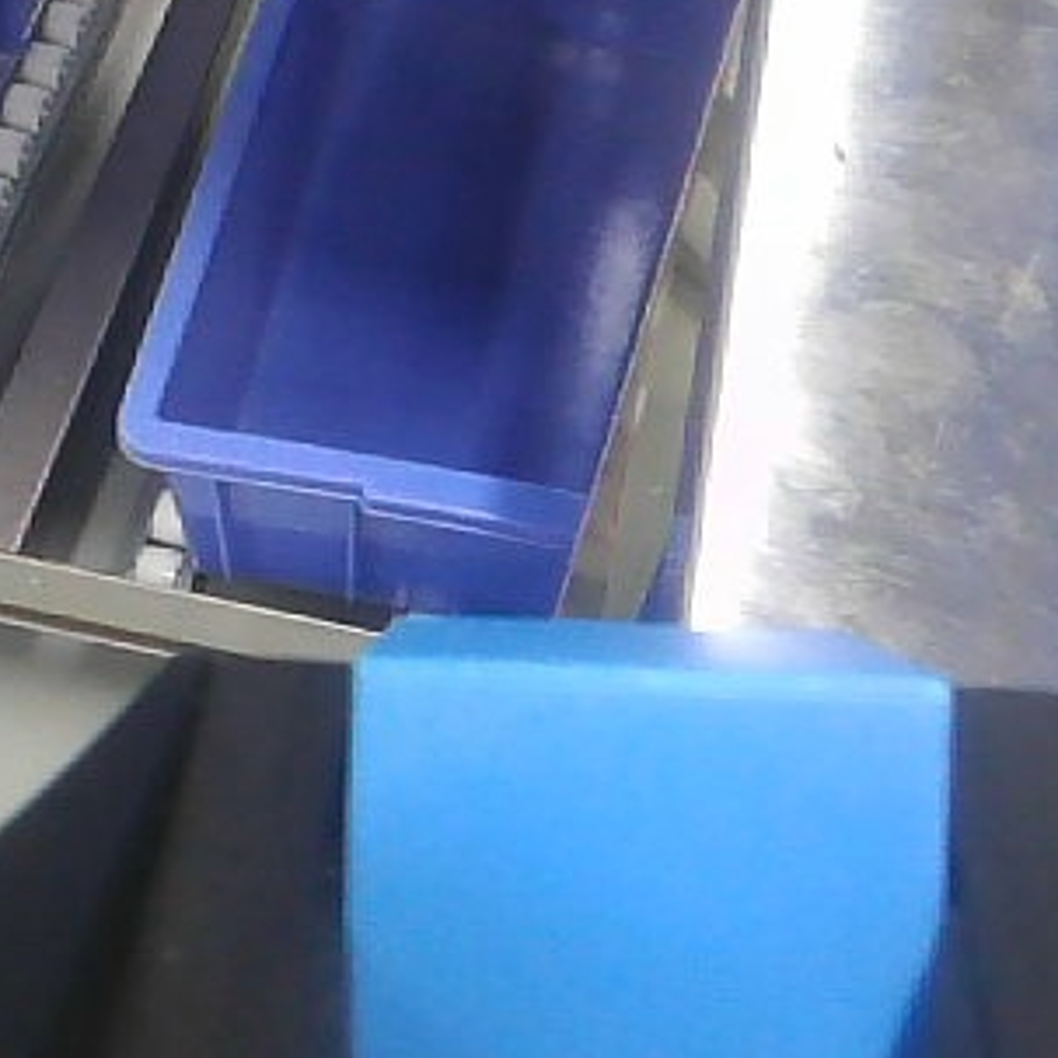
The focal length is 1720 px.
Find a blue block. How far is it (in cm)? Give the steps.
Location: (647, 853)
Edges: (352, 945), (928, 963)
Size in pixels = √((928 - 352)² + (963 - 945)²) = 576 px
Actual size ≈ 3.2 cm
Depth = focal length · actual size / size in pixels = 1720 · 3.2 / 576 = 9.6 cm
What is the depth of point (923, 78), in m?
0.385
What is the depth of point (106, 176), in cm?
103.5
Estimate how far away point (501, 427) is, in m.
0.952
